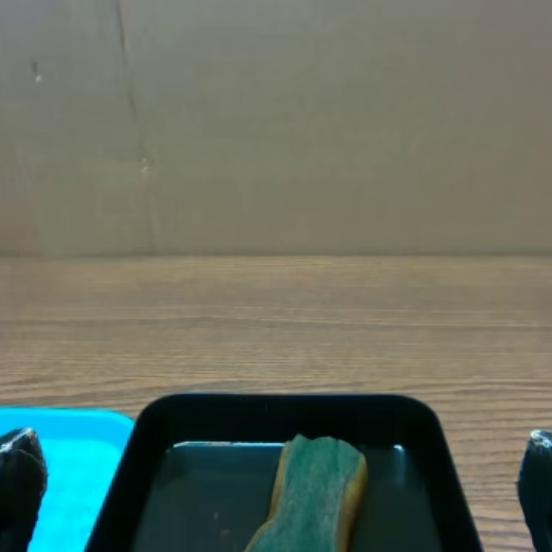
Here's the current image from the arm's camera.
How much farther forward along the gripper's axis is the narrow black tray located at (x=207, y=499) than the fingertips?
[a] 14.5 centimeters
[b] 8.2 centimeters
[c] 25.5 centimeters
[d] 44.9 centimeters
[a]
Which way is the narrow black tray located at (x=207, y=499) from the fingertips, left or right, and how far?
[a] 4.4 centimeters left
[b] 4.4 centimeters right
[a]
